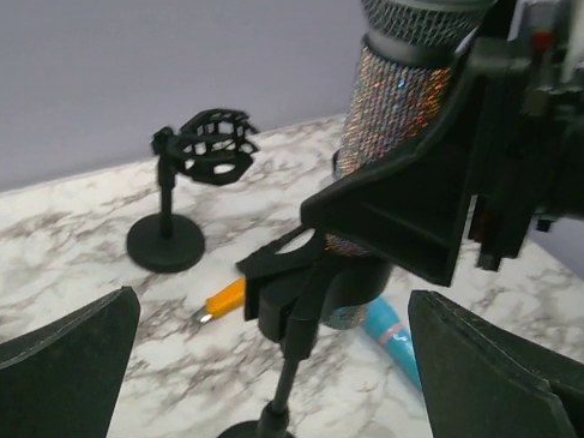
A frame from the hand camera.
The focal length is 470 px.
Q: If I put my fingers on the left side of the microphone at (395, 83), from the camera's view, are they between the microphone at (395, 83) and the shock mount at (205, 148)? Answer in JSON.
A: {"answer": "yes"}
Q: If this image were shown on a transparent display and viewed from its back, is the shock mount at (205, 148) to the right or left of the microphone at (395, 83)? Answer in JSON.
A: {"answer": "right"}
Q: A list sorted from nearest to farthest from the camera puts the shock mount at (205, 148) before the microphone at (395, 83). Is that order correct or wrong? Answer in JSON.
A: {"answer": "wrong"}
